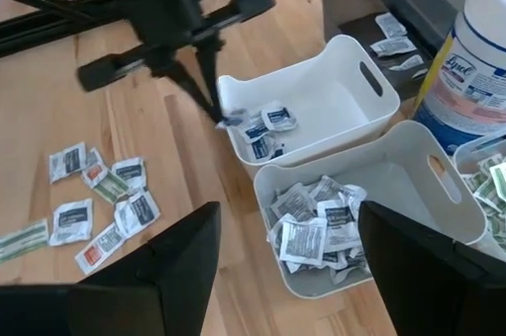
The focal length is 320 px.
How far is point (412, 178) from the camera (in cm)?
38.6
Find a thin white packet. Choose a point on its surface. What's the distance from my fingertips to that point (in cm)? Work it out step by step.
Where the fingertips would meet: at (294, 212), depth ≈ 10.9 cm
Thin white packet: at (74, 212), depth ≈ 41.5 cm
Ahead = object depth − fingertip depth = 41.5 − 10.9 = 30.6 cm
Right of the fingertips ≈ -25.7 cm
Down from the fingertips ≈ 5.3 cm
Total distance = √(ahead² + right² + down²) = √(30.6² + (-25.7)² + 5.3²) = 40.3 cm
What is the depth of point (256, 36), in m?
0.542
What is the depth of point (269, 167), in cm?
33.8
